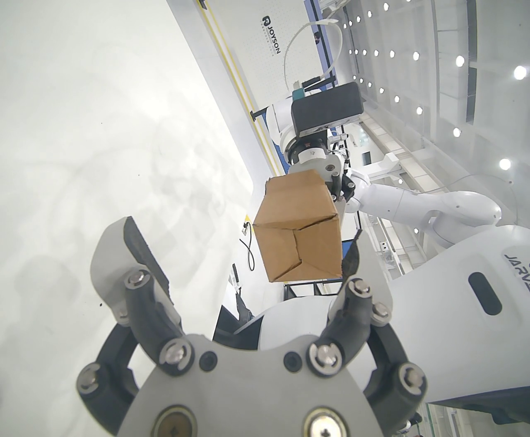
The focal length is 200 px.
| longest side of the carton | 5.5 inches. |
| estimated width of the carton | 3.3 inches. |
| the carton distance from viewpoint | 7.6 inches. |
